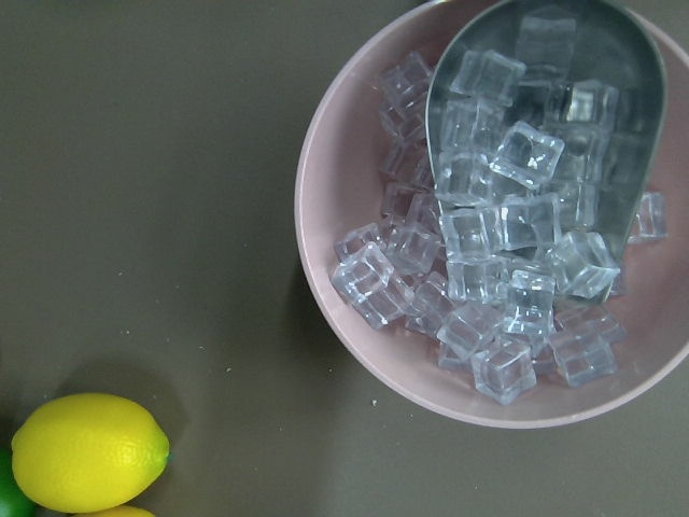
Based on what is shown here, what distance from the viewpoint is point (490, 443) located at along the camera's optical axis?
1.057ft

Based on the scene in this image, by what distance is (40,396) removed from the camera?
34.2 cm

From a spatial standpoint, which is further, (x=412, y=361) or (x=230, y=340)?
(x=230, y=340)

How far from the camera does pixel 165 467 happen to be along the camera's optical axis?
33.6 centimetres

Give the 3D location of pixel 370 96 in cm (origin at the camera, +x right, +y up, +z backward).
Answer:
(1.3, 8.4, -26.0)

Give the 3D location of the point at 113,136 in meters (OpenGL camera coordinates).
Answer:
(-0.158, 0.082, -0.339)

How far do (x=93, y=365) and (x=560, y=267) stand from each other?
301 mm

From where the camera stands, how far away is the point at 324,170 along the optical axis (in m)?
0.252

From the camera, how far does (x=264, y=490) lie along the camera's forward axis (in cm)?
33.2

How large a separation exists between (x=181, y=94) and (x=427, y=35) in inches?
6.96

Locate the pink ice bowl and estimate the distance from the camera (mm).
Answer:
(323, 215), 259 mm

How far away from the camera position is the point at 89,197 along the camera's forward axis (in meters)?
0.340

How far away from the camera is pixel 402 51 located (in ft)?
0.812

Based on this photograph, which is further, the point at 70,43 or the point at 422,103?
the point at 70,43

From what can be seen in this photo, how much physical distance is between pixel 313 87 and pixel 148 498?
0.298 metres

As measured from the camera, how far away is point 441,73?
0.228 meters

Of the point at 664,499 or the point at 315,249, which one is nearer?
the point at 315,249

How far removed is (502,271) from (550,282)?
22 mm
